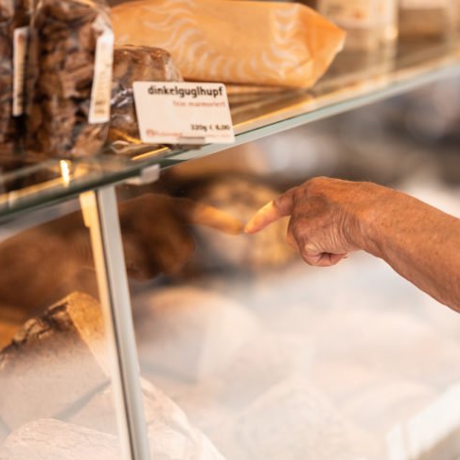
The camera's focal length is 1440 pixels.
What's the straight distance from the flour-dusted bread at (52,362) over to the clear plastic bread bag at (125,91) in centimeters? Write numbers in words.

Thirty-three centimetres

Please report the distance between the lens and the clear plastic bread bag at (125,91). In centimeters, please. Write numbers in words.

One hundred forty-three centimetres

How far into the scene is the flour-dusted bread at (52,362), counting from the camera in centimeters? Write numbers in words.

One hundred fifty-eight centimetres

